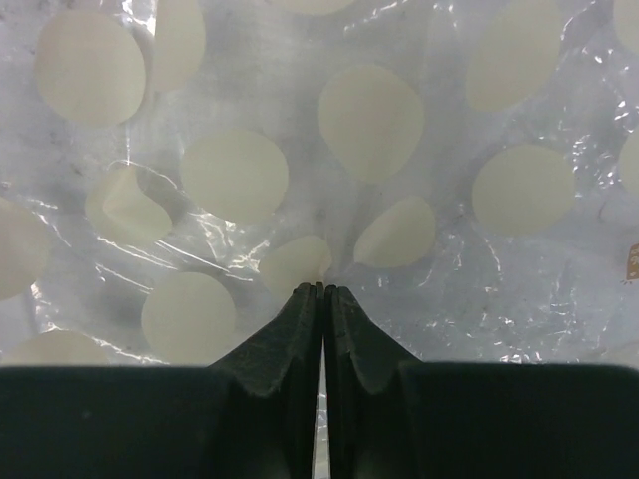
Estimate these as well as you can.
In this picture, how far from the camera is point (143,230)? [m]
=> ~0.145 m
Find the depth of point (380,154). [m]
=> ~0.140 m
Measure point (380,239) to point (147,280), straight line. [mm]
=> ~83 mm
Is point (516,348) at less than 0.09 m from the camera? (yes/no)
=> no
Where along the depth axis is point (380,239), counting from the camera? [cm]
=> ~14.9 cm
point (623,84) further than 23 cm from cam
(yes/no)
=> no
